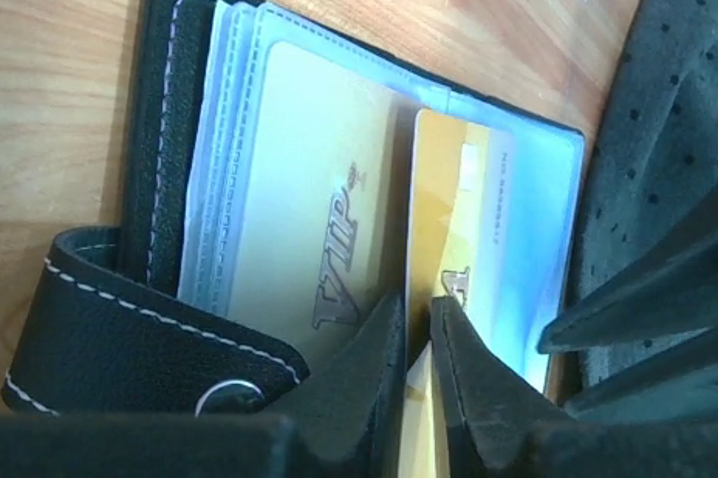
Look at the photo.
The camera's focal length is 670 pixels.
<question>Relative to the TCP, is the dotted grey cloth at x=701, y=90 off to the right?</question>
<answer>Yes.</answer>
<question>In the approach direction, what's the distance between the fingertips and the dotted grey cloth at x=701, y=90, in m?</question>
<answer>0.156 metres.</answer>
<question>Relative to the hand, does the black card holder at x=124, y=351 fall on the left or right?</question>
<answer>Left.</answer>
